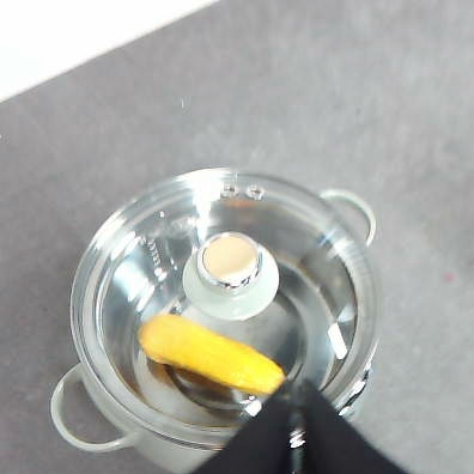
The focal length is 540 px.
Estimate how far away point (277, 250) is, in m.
0.52
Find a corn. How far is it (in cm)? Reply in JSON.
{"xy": [171, 340], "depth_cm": 46.1}
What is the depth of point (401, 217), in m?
0.64
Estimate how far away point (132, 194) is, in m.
0.63
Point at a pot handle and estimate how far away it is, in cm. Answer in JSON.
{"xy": [70, 437], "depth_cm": 49.9}
